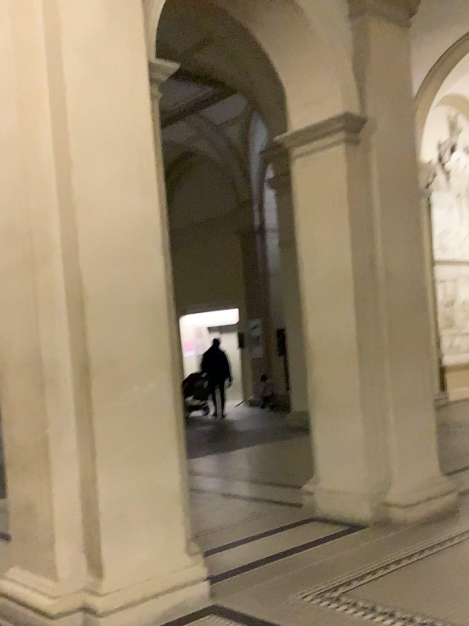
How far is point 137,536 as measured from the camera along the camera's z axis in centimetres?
383

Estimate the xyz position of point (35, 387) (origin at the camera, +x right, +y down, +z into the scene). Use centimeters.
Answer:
(-108, 41, 396)

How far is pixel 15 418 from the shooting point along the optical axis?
3.99 metres

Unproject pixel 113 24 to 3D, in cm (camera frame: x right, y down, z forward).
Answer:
(-66, -157, 405)

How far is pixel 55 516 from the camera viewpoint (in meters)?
3.91

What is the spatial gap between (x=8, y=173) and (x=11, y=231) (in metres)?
0.31

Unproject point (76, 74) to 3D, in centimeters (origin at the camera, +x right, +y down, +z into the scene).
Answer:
(-82, -124, 387)

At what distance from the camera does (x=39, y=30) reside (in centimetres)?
390

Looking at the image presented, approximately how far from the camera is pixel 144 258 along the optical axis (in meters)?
4.04

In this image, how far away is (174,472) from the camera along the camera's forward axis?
4.03m

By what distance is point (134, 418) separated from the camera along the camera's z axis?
3.93 metres

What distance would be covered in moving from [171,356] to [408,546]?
2.01m

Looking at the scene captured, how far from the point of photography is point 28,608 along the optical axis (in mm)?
3979

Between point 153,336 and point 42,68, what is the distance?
4.99 feet

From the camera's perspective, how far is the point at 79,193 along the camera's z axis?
3.84m
